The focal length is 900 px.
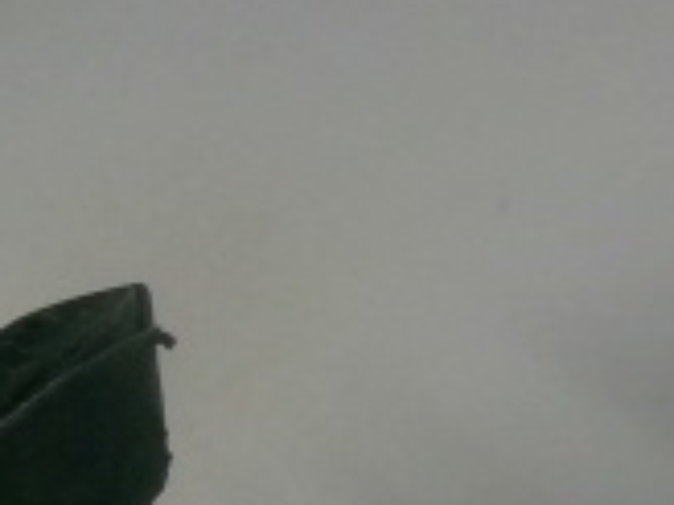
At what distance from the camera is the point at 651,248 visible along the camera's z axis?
0.216 metres

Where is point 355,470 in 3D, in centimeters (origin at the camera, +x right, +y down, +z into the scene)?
(0.5, 4.9, 20.3)

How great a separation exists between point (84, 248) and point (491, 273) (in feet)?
0.424

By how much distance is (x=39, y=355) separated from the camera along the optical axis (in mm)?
78

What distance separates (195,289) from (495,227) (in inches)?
3.37

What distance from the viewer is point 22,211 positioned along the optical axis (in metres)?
0.312

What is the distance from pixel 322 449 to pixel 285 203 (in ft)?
0.290

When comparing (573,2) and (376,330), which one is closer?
(376,330)

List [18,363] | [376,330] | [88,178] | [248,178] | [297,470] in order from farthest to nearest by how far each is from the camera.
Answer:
[88,178] > [248,178] > [376,330] > [297,470] > [18,363]

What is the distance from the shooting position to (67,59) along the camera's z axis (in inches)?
14.68

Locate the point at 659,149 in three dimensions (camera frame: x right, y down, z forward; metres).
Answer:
(0.090, -0.029, 0.238)

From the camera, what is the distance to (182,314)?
255 mm

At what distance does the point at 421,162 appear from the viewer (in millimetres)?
267

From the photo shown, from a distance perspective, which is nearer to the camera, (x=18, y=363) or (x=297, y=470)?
(x=18, y=363)

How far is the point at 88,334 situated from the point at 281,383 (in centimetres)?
14.8

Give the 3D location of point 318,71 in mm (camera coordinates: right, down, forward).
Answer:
(-5, -62, 315)

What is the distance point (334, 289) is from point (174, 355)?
0.147 feet

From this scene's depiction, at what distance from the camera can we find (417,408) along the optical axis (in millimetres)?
208

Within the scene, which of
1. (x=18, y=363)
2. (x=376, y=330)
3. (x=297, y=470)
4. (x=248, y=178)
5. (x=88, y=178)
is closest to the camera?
(x=18, y=363)

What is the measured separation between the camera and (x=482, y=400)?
0.668 feet

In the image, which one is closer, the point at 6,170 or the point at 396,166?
the point at 396,166

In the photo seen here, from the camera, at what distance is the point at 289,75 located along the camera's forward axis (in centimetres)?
31.9

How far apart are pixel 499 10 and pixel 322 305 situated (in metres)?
0.134
